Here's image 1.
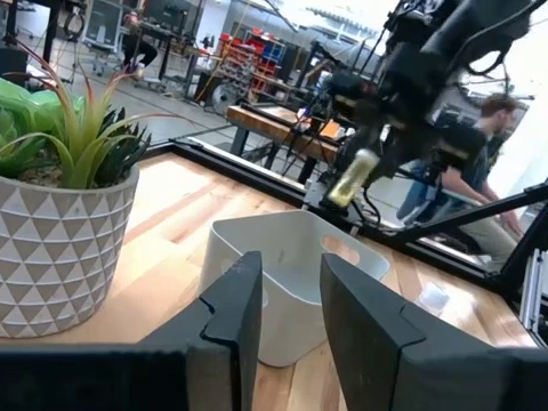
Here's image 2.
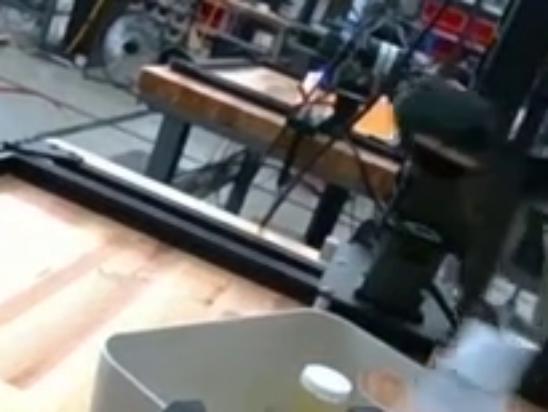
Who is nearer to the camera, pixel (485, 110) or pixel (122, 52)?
pixel (485, 110)
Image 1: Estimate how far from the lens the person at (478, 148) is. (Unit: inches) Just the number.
15.6
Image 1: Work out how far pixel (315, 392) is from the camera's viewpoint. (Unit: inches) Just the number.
12.6
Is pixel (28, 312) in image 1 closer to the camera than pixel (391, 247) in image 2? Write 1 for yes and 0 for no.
1
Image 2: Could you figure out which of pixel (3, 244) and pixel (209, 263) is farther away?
pixel (209, 263)
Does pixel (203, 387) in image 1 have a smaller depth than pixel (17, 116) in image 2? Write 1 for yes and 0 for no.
1
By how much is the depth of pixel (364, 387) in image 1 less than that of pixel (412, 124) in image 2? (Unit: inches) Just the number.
13.4
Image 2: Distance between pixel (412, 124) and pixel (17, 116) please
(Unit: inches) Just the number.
119.7
